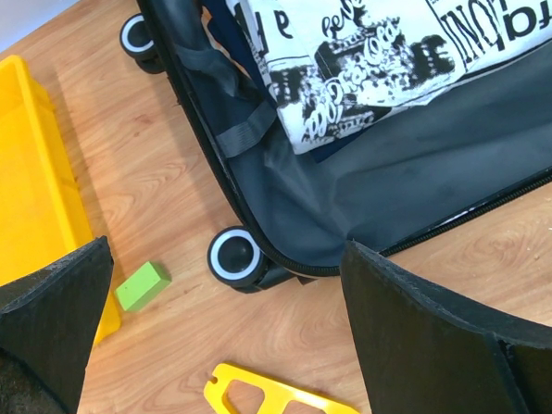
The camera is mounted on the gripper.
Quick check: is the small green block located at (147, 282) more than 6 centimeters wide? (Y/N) N
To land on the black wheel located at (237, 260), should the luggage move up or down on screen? down
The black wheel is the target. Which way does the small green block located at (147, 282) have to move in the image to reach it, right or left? right
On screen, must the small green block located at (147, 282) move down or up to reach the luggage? up
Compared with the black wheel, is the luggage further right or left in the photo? right
